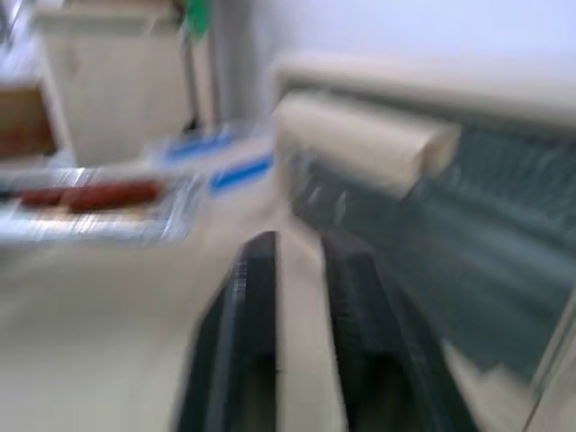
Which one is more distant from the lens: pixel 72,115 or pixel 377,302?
Pixel 72,115
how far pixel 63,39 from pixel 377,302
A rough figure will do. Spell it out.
One hundred two centimetres
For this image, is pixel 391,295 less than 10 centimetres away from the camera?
Yep
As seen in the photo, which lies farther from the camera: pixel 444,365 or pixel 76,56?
Pixel 76,56
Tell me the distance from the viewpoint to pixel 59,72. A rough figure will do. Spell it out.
Eighty-three centimetres
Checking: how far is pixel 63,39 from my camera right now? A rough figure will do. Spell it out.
Eighty-three centimetres
